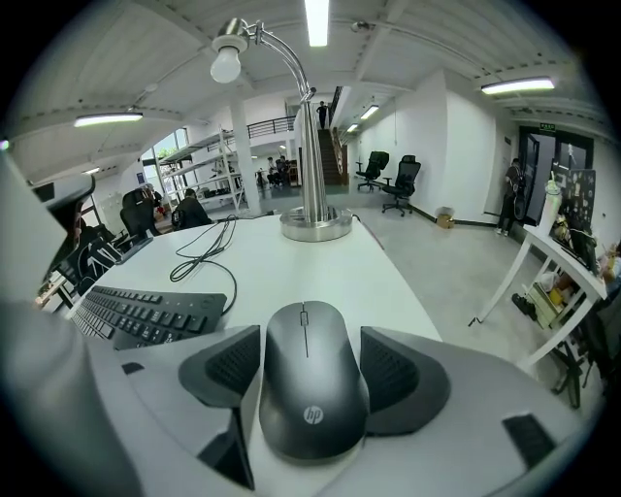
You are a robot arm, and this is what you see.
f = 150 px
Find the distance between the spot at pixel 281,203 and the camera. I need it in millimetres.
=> Somewhere near 3504 mm.
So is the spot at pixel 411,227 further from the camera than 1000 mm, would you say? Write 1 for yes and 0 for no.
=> 1
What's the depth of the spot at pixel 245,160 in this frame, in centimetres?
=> Its depth is about 274.1 cm.
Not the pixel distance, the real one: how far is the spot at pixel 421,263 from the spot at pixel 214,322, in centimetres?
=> I'd say 194.8 cm.
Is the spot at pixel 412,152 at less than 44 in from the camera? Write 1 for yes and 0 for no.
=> 0
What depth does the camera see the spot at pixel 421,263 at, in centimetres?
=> 145.9 cm.
